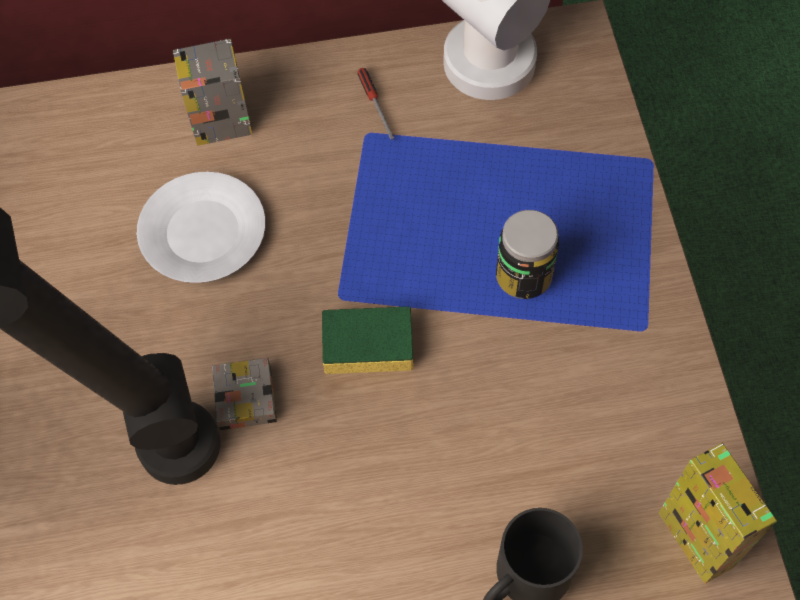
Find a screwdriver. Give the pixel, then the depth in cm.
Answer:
[373, 96], 159.7 cm

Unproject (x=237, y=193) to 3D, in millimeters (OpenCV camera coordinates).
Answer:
(-211, -138, 1531)

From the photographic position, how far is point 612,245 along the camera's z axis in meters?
1.50

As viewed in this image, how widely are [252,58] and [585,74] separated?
0.46 metres

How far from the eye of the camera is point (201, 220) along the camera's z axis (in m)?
1.52

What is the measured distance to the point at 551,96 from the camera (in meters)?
1.61

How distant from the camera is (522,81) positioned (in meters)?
1.59

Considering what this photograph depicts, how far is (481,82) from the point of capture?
1.58 m

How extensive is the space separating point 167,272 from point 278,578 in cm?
41.1

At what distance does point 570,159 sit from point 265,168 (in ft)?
1.33

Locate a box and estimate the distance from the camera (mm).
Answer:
(715,513), 1180 mm

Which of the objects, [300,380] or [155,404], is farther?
[300,380]

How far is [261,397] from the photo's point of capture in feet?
4.54

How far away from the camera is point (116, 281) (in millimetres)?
1489

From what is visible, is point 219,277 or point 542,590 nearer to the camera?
point 542,590

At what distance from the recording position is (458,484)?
4.461ft

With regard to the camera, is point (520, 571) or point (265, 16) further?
point (265, 16)

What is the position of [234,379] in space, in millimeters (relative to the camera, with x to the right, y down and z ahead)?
(-196, 94, 1395)

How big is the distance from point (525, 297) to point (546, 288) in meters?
0.03
